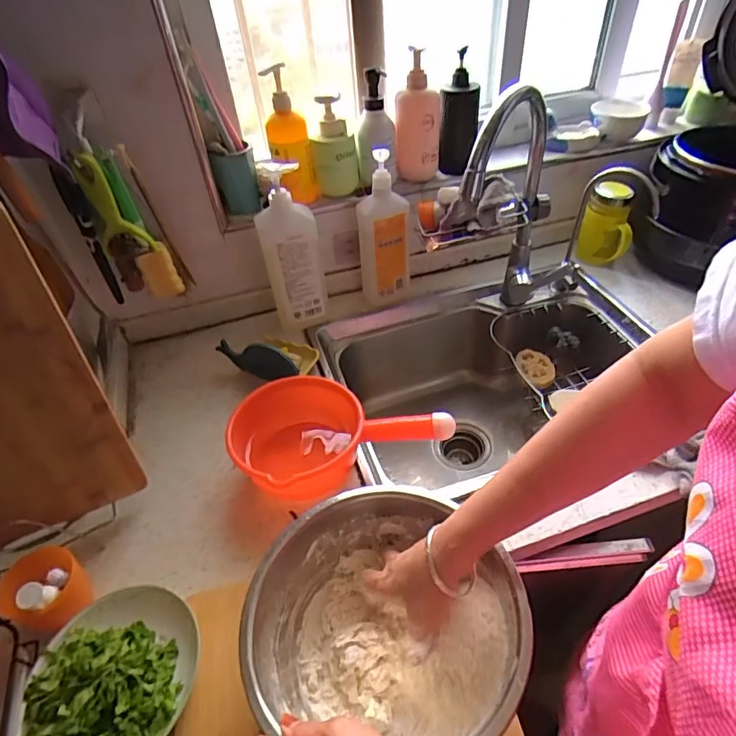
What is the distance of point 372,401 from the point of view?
103.4cm

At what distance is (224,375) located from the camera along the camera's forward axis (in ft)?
2.83

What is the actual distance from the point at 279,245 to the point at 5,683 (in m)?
0.62

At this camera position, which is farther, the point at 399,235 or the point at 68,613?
the point at 399,235

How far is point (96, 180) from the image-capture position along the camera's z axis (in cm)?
63.7

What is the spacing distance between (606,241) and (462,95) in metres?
0.41

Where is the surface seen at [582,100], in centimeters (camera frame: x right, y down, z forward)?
(45.6, -56.5, 103.8)

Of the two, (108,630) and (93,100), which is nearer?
(108,630)

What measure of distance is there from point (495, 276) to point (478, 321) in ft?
0.35

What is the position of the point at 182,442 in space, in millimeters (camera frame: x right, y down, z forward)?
(-278, 113, 767)

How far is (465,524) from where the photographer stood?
0.42 metres

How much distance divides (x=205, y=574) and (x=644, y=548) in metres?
0.57

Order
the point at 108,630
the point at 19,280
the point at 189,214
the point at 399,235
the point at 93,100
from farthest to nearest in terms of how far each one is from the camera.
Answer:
the point at 399,235 > the point at 189,214 > the point at 93,100 > the point at 108,630 > the point at 19,280

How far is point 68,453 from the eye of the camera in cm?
58.4

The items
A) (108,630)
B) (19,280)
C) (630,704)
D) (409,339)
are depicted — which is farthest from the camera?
(409,339)

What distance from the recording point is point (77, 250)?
30.68 inches

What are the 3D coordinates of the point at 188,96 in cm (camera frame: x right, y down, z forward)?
(-25.1, -38.2, 71.7)

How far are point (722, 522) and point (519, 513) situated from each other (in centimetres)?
20.2

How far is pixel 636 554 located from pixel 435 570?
38.5 cm

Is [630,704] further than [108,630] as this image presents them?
No

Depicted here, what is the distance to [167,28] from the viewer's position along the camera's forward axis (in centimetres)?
63.1

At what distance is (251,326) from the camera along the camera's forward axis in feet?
3.14

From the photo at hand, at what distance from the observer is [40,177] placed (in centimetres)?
66.9
